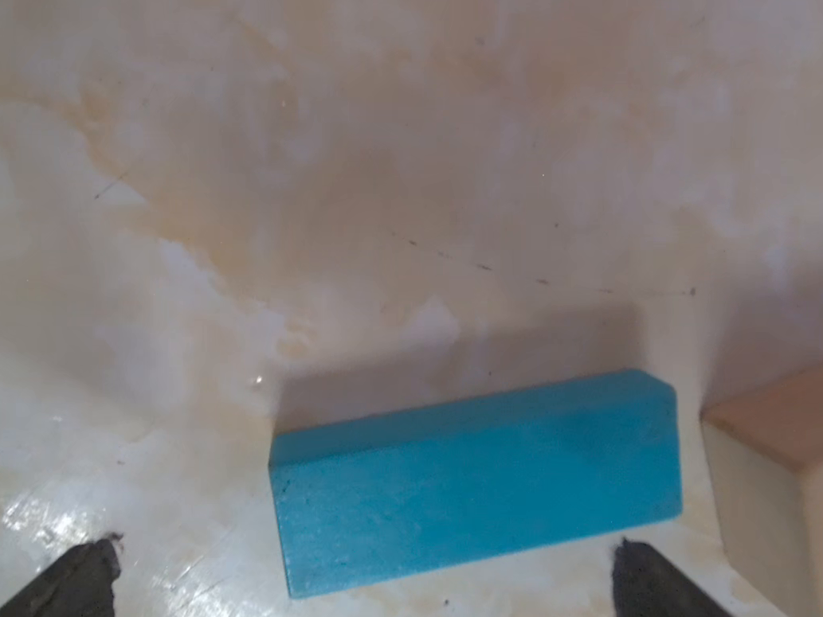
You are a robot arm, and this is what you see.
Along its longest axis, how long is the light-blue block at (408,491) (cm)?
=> 8.8cm.
